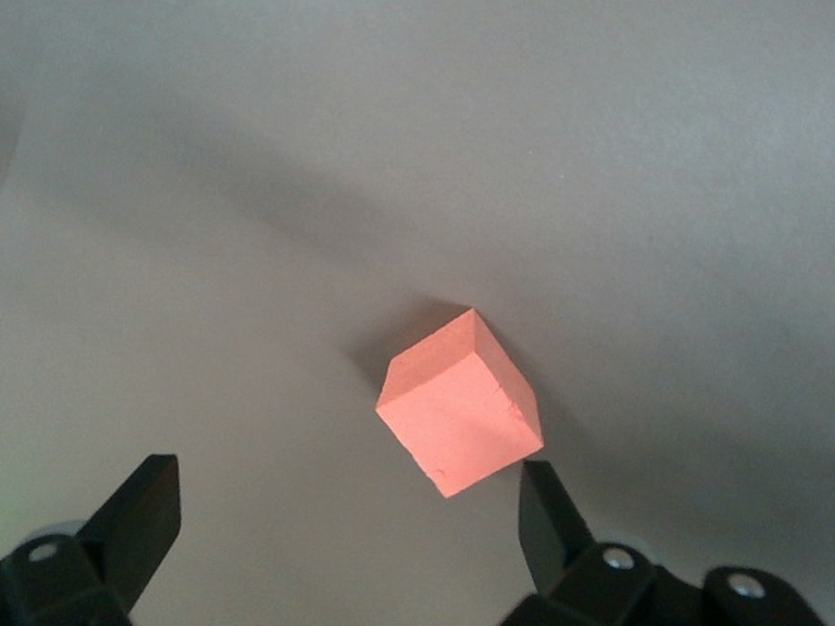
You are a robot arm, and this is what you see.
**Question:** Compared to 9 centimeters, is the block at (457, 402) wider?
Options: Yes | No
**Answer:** No

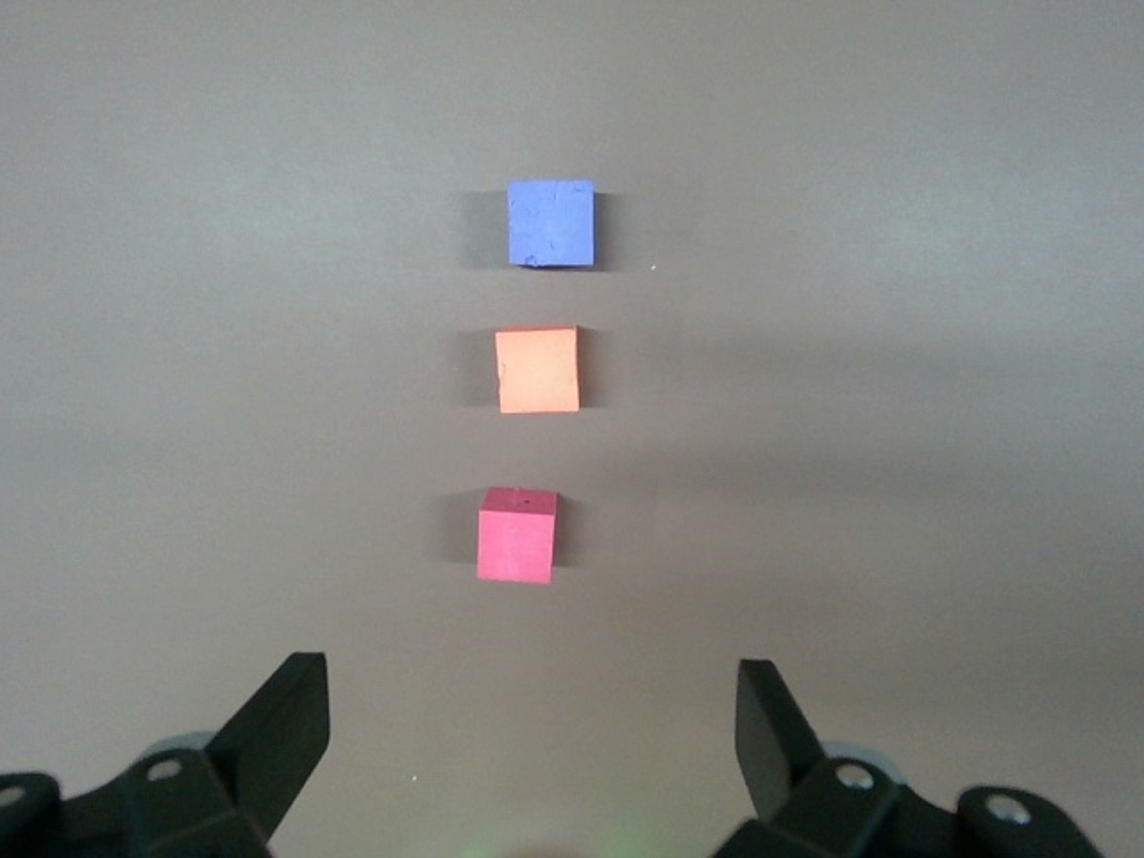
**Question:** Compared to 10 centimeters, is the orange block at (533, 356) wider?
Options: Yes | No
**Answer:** No

